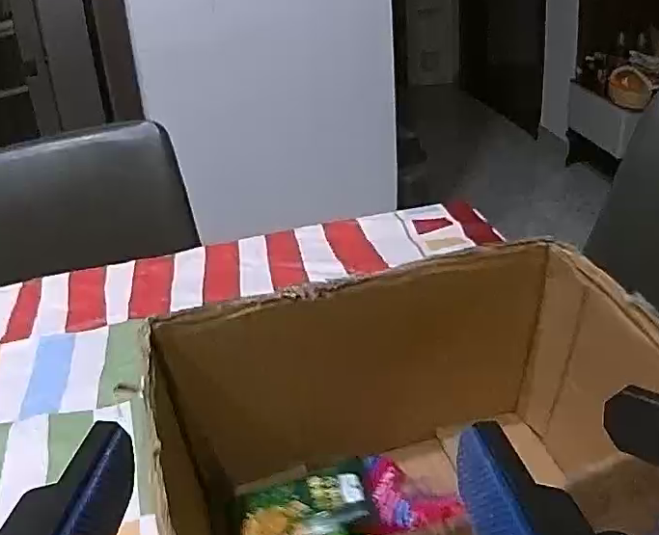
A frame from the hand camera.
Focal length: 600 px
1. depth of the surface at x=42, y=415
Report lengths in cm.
42.6 cm.
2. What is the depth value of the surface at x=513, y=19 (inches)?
108.5 in.
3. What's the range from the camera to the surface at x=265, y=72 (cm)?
129.6 cm.
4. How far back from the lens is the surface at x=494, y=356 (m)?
0.359 m.
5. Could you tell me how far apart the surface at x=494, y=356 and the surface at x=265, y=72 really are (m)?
1.090 m.
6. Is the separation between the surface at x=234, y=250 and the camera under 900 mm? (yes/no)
Yes.
